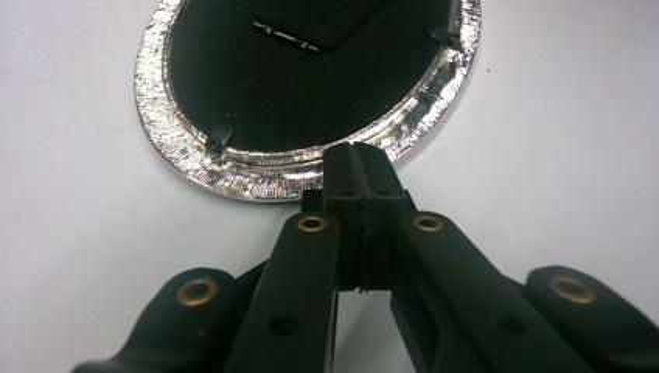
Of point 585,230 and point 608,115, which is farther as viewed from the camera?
point 608,115

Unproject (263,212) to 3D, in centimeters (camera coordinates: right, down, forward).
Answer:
(-2.1, 0.8, 10.9)

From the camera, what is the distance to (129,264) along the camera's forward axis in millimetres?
99

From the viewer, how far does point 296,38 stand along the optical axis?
0.420 feet

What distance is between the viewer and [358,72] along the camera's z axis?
124 millimetres

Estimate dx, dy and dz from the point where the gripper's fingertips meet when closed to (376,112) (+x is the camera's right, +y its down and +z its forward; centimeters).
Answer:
(1.1, -1.9, 0.2)

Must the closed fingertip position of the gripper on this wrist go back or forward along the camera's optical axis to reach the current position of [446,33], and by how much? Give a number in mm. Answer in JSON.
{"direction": "forward", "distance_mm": 25}

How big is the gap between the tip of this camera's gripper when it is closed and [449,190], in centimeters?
3.8

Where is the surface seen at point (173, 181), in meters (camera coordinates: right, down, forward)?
(-0.052, -0.002, 0.112)

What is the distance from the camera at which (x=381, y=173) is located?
0.086 m

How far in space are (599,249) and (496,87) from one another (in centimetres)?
7.0

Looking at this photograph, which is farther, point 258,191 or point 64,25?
point 64,25

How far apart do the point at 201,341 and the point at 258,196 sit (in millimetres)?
61

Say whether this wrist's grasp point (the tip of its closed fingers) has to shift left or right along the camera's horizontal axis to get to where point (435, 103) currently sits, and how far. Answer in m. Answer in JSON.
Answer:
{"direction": "right", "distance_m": 0.034}

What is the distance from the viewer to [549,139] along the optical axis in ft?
0.418

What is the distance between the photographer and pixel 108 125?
0.120 m

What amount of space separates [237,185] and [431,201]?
0.211 feet

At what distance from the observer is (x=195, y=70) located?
0.122 metres

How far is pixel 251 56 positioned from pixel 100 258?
0.081 meters

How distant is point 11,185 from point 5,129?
2.4 cm

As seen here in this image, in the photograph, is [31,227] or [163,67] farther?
[163,67]

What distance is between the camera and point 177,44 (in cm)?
12.5

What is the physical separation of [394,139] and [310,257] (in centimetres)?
6.3

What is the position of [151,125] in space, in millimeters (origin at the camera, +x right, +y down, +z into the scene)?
(-61, -21, 115)

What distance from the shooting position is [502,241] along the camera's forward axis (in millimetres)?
109
